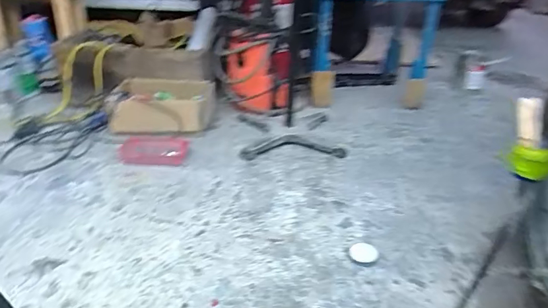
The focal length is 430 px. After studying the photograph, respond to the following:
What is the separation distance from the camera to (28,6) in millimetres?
1921

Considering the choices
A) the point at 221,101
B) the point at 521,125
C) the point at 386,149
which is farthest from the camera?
the point at 221,101

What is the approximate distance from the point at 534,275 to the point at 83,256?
1.002m

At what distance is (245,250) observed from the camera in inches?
44.02

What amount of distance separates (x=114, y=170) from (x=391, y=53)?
1637mm

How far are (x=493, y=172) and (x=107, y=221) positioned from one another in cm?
124.1

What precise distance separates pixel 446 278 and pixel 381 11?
6.731 feet

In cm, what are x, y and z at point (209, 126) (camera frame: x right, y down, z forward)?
(-26.5, -11.3, 175.0)

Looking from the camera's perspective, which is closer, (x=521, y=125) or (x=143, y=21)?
(x=521, y=125)

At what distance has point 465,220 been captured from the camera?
49.17 inches

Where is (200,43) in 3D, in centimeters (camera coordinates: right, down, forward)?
(-35.8, -53.5, 207.3)

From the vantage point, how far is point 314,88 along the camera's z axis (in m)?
1.895

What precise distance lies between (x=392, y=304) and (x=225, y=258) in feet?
1.371

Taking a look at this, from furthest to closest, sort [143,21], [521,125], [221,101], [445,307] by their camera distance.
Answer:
[143,21]
[221,101]
[445,307]
[521,125]

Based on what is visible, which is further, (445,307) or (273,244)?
(273,244)

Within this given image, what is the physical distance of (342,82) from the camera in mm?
2276

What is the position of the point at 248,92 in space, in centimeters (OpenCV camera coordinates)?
(-10.7, -25.7, 179.2)

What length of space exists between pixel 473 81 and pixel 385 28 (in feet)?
2.875

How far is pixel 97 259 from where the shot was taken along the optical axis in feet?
3.510

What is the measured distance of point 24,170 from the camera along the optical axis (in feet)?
4.613

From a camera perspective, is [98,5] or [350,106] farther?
[98,5]

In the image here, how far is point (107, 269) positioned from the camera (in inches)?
41.03

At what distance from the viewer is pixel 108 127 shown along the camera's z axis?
5.288 ft
